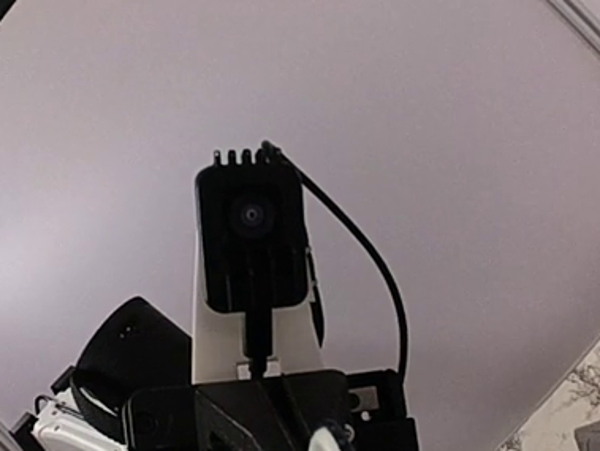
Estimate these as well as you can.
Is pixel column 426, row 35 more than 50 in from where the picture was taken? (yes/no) no
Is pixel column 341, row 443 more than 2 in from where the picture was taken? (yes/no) yes
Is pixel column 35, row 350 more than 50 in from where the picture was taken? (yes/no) no
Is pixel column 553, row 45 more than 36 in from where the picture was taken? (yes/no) no
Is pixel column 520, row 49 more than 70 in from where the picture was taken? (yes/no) no
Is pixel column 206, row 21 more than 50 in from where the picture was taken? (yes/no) no
